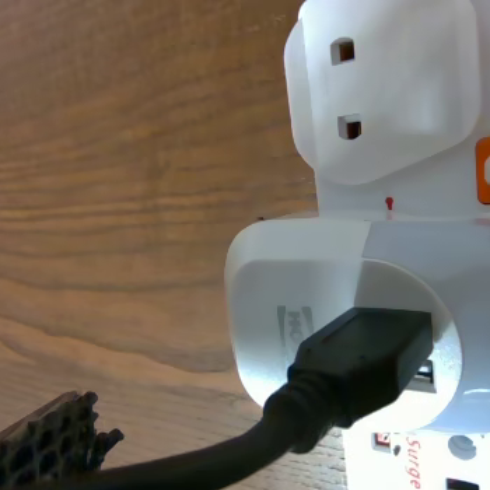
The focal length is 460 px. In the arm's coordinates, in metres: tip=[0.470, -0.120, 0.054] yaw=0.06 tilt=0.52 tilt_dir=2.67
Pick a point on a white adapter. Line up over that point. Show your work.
White adapter: at (279, 303)
Where the gripper would land: (391, 322)
Offset right in the image ≈ -0.010 m
Offset up in the image ≈ 0.022 m
Image right, in the arm's axes = (cos(yaw), sin(yaw)) = (cos(0.06), sin(0.06)) = (0.998, 0.060)
Image up, in the arm's axes = (-sin(yaw), cos(yaw)) = (-0.060, 0.998)
Move = offset right * image right + offset up * image up = -0.010 * (0.998, 0.060) + 0.022 * (-0.060, 0.998) = (-0.011, 0.021) m
New position = tip + move = (0.470, -0.120) + (-0.011, 0.021) = (0.459, -0.099) m
Distance to move = sqrt((-0.011)^2 + 0.021^2) = 0.024 m
Lined up already (within 0.02 m)? 0.024 >= 0.02, so no
